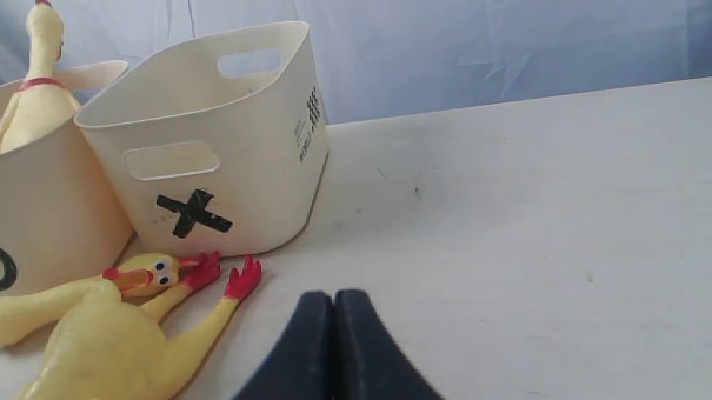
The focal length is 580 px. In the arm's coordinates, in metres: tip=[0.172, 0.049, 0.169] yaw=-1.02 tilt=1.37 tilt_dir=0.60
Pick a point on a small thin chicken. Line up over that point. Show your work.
Small thin chicken: pixel (54, 301)
Going straight down, the gripper lands: below the picture
Error right in the picture ≈ -0.256 m
Error up in the picture ≈ 0.249 m
Picture right, in the arm's axes = (cos(yaw), sin(yaw)) = (cos(-1.02), sin(-1.02)) = (0.523, -0.852)
Picture up, in the arm's axes = (-sin(yaw), cos(yaw)) = (0.852, 0.523)
Move = error right · picture right + error up · picture up = -0.256 · (0.523, -0.852) + 0.249 · (0.852, 0.523) = (0.078, 0.348) m
Goal = tip + move = (0.172, 0.049) + (0.078, 0.348) = (0.250, 0.397) m
Distance to move = √(0.078² + 0.348²) = 0.357 m
Lined up already (within 0.02 m)? 0.357 ≥ 0.02, so no
